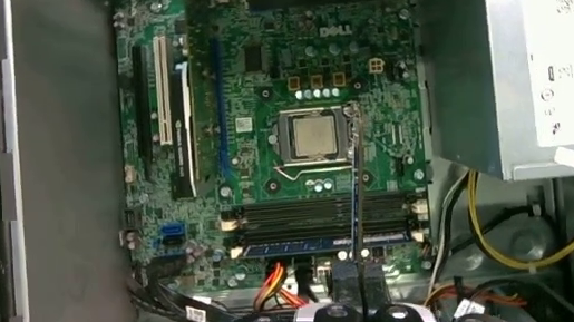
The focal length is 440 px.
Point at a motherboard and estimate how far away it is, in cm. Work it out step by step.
Location: (239, 96)
Edge pixels: (122, 133), (423, 122)
Size in the image = sqrt((423 - 122)^2 + (133 - 122)^2) = 301 px
Real size: about 24.4 cm
Distance from the camera = focal length * real size / size in the image = 440 * 24.4 / 301 = 35.7 cm
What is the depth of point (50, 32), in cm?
28.2
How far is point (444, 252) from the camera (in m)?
0.35
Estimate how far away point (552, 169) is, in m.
0.22
